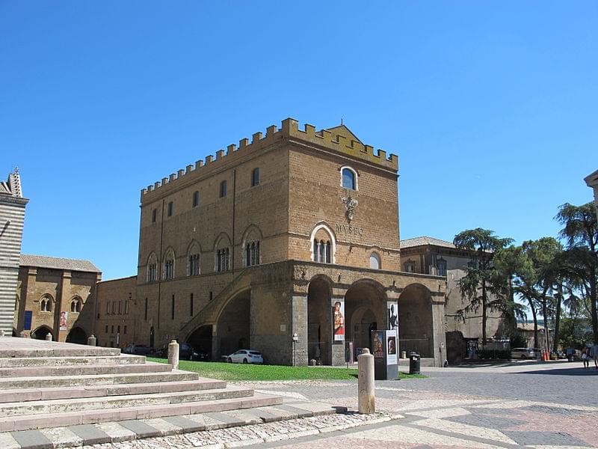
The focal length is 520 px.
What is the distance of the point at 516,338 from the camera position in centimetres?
4688

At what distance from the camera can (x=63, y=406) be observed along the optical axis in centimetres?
861

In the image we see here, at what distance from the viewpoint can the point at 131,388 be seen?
10023mm

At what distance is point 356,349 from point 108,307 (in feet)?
103

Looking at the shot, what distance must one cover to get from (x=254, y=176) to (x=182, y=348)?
1266 cm

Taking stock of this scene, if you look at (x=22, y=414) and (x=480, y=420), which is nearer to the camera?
(x=22, y=414)

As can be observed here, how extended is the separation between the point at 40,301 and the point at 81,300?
4.37 m

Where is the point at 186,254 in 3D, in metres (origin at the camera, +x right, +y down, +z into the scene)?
(-9.25, 2.43, 43.00)

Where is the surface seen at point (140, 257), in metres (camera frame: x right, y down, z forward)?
(-15.12, 3.11, 50.03)

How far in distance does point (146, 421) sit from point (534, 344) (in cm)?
4694

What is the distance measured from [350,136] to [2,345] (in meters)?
29.0

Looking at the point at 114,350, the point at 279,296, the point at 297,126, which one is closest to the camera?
the point at 114,350

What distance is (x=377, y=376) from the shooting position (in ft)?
69.2

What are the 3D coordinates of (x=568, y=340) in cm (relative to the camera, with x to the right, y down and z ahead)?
(2804, 1210, 5444)

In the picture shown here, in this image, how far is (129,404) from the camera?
9414 mm

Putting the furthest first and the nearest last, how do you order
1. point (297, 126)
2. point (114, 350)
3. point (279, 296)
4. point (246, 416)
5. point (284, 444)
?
point (297, 126)
point (279, 296)
point (114, 350)
point (246, 416)
point (284, 444)

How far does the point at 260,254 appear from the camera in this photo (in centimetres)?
3469

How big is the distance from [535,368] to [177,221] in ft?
97.1

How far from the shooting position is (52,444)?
695cm

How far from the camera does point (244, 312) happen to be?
34.5 m

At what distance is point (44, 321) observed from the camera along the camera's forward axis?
52875mm

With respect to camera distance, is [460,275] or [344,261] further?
[460,275]

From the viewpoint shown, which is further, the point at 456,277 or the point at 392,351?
the point at 456,277
